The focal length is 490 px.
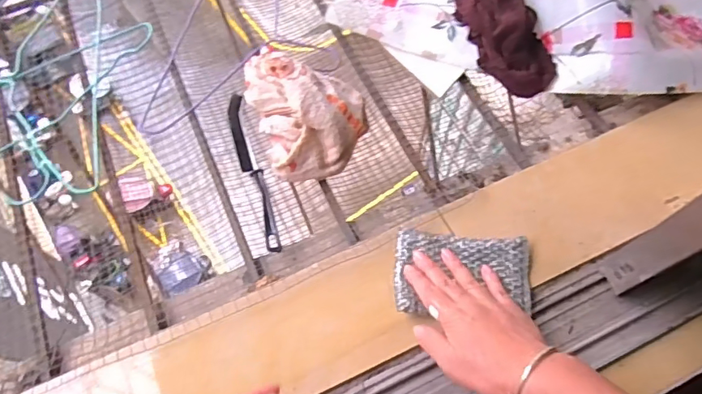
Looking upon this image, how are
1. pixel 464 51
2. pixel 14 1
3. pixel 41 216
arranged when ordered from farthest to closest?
pixel 14 1
pixel 464 51
pixel 41 216

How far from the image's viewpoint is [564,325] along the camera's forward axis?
47.6cm

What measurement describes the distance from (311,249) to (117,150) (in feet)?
0.868

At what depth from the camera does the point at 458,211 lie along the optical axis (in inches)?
20.56

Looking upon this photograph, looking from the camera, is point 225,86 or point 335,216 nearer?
point 335,216

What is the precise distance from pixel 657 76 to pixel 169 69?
1.918 ft

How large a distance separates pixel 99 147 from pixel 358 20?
35.8cm

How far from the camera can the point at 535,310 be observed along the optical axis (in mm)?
478

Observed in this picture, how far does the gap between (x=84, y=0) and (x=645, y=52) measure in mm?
727

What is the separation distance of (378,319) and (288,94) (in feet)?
0.844

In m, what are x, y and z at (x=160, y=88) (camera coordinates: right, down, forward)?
(-0.242, -0.137, 0.615)

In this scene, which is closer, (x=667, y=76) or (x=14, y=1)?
(x=667, y=76)

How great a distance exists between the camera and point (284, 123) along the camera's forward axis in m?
0.542

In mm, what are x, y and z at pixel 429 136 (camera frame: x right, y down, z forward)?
(94, -73, 596)

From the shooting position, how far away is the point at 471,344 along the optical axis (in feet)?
1.303

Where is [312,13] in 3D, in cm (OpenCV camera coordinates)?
(-5.3, -25.2, 67.2)

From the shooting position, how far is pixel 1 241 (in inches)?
20.18

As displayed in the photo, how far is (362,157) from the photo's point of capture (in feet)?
1.923

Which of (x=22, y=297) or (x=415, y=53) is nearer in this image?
(x=22, y=297)

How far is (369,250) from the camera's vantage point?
19.73 inches

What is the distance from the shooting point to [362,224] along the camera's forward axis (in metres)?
0.544

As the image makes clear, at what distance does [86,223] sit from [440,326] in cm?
38.8

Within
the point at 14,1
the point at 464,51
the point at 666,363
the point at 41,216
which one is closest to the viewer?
the point at 666,363
